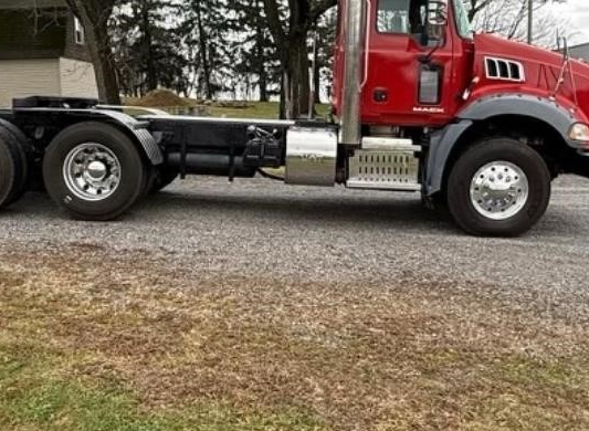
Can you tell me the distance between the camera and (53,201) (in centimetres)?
777

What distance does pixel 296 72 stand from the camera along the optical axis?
17.8 m

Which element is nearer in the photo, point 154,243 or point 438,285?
point 438,285

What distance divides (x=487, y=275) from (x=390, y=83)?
8.87ft

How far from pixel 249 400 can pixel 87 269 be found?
8.37 feet

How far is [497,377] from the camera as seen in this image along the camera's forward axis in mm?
3500

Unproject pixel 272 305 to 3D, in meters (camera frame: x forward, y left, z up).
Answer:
(4.49, 0.15, -0.58)

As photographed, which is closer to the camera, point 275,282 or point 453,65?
point 275,282

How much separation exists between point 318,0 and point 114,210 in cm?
1457

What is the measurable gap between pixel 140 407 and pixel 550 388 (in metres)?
1.94

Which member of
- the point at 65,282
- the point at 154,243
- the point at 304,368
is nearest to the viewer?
the point at 304,368

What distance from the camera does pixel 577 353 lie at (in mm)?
3845

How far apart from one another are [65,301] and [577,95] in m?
5.70

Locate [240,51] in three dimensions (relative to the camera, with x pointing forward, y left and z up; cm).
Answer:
(5468, 431, 1295)

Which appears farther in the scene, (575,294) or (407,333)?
(575,294)

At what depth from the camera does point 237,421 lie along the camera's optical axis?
294cm

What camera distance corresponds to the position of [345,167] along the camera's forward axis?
7.59m

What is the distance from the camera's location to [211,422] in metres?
2.92

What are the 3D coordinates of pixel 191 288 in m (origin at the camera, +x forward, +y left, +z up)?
(4.80, 0.72, -0.51)

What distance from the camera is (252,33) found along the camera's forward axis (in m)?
53.4

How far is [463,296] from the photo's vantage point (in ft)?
15.9

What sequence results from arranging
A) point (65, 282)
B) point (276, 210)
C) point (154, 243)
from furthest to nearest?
point (276, 210) → point (154, 243) → point (65, 282)

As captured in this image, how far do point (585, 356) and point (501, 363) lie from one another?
50 centimetres
